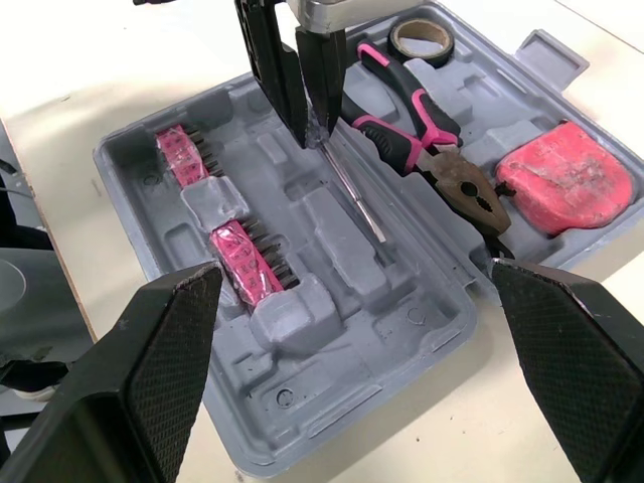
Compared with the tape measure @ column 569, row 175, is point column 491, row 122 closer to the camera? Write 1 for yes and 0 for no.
0
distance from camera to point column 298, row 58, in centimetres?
16.8 centimetres.
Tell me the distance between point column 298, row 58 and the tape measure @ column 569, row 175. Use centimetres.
14.8 centimetres.
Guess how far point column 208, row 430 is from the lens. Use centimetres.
17.0 centimetres.
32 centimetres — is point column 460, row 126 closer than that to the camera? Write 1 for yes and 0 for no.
1
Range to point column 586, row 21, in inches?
11.8 inches.
